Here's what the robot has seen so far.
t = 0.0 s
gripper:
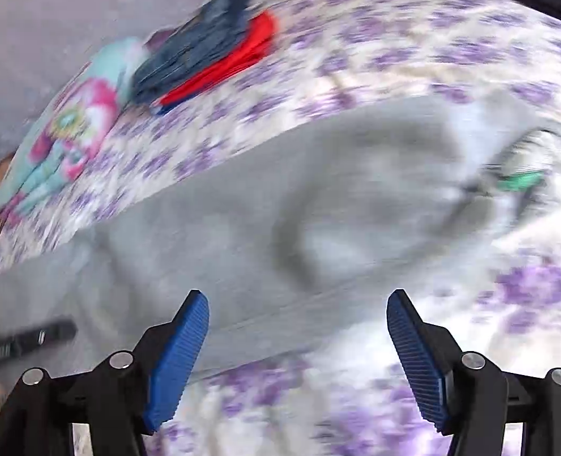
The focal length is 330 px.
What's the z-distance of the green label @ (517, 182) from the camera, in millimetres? It's roughly 134 mm from the lens.
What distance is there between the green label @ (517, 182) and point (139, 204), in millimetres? Estimated: 301 mm.
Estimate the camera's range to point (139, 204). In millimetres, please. Point (139, 204) sits about 294 mm away.
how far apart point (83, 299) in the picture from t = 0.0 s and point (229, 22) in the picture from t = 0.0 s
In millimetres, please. roughly 432 mm
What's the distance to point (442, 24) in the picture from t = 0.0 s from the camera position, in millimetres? Approximately 307 mm.
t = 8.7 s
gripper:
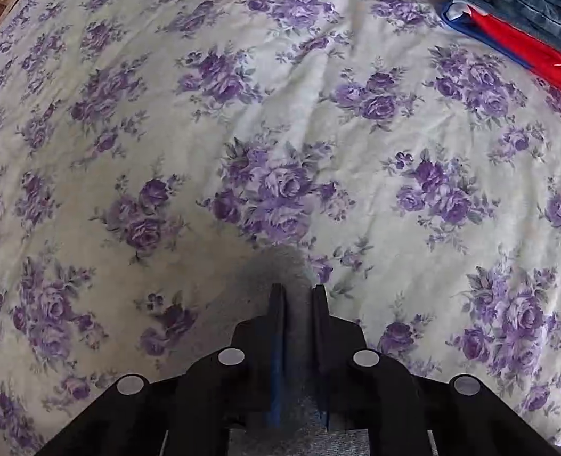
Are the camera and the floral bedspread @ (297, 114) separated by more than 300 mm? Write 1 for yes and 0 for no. 0
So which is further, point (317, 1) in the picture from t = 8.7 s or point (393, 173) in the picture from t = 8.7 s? Point (317, 1) in the picture from t = 8.7 s is further away.
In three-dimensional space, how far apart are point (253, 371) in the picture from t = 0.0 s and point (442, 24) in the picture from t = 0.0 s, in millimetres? My estimate is 413 mm.
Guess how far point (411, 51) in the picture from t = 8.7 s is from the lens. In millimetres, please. 206 mm, roughly.
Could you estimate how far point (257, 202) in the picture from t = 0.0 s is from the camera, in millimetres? 218 mm or so.
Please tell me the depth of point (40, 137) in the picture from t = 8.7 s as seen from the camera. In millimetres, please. Point (40, 137) in the picture from t = 8.7 s sits about 216 mm away.
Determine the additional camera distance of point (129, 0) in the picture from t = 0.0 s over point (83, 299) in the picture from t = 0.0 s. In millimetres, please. By about 361 mm.
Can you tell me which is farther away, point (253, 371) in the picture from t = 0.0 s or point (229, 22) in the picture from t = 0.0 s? Point (229, 22) in the picture from t = 0.0 s is further away.
